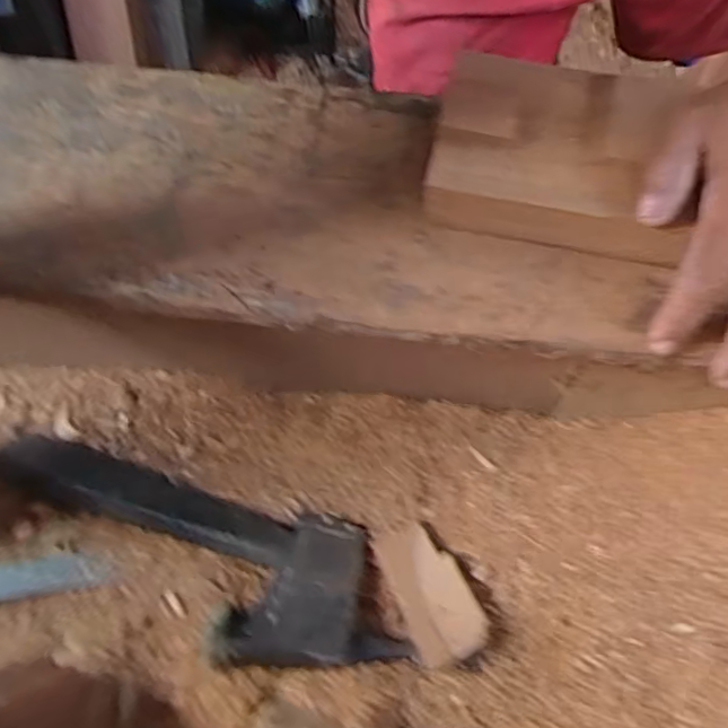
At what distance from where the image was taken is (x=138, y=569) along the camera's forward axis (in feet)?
1.782

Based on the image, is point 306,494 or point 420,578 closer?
point 420,578

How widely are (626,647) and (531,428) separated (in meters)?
0.173

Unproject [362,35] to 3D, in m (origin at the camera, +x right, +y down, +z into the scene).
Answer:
(-0.001, -0.686, 1.372)

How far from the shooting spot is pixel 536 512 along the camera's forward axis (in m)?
0.495

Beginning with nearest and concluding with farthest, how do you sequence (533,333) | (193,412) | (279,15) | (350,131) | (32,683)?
1. (533,333)
2. (350,131)
3. (32,683)
4. (193,412)
5. (279,15)

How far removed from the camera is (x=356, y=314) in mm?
386

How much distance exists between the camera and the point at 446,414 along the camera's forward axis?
54.8cm

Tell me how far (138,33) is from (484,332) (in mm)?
1017

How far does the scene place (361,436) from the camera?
1.809ft

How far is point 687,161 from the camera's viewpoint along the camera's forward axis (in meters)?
0.338

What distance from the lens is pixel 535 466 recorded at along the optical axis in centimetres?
51.0

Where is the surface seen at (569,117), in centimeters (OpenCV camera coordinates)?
(12.1, -14.5, 38.2)

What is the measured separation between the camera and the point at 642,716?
0.420 m

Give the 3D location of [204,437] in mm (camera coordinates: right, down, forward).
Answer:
(-138, 64, 577)

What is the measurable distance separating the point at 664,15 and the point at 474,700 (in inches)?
25.76

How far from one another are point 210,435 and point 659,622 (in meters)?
0.380

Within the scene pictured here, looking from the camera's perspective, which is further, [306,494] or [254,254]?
[306,494]

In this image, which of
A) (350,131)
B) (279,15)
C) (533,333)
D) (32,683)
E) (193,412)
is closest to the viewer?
(533,333)

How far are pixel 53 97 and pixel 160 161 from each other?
9.6 centimetres

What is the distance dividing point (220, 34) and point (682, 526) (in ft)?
4.023

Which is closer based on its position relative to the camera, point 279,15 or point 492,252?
point 492,252

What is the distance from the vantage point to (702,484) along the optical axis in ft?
1.520
